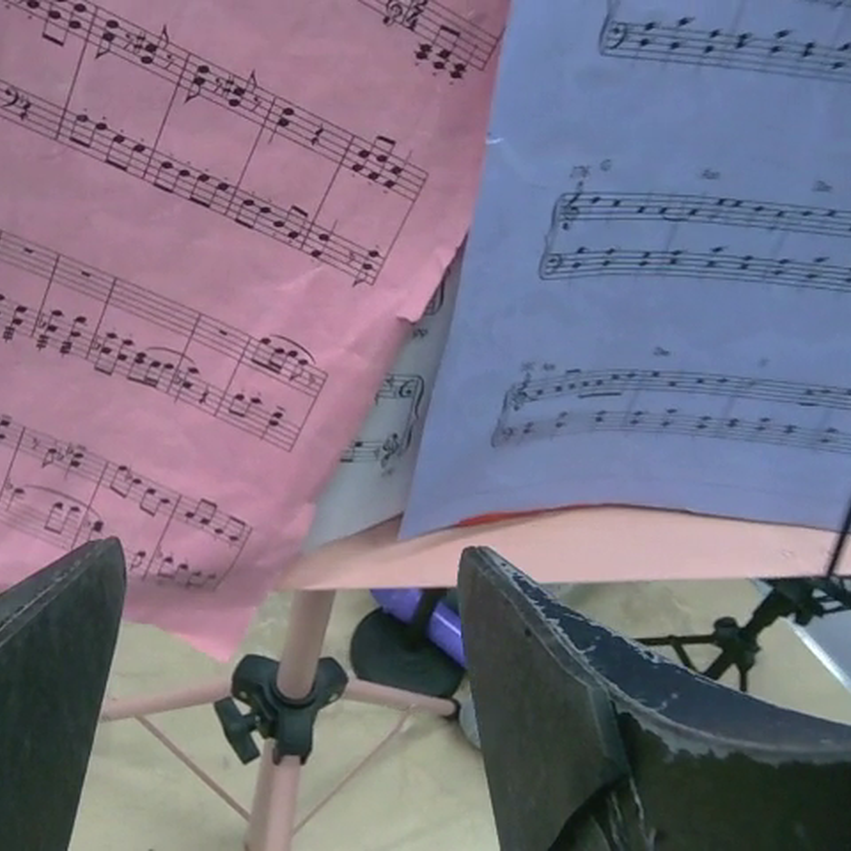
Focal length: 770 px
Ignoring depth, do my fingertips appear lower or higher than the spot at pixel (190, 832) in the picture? higher
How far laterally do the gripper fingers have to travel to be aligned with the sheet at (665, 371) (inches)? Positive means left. -4.1
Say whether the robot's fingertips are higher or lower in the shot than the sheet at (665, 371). lower
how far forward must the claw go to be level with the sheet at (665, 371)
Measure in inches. 3.1
